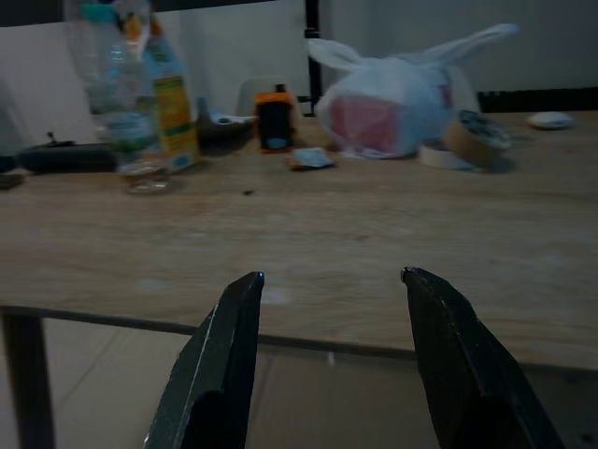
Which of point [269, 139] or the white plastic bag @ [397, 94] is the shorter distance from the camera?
The white plastic bag @ [397, 94]

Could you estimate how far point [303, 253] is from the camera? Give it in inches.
13.1 inches

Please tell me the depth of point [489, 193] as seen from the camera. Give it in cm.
42.0 centimetres

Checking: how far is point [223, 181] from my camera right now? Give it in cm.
51.0 centimetres

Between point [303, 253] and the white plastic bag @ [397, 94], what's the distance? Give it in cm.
30.6 centimetres

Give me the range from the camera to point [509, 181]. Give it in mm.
446 millimetres

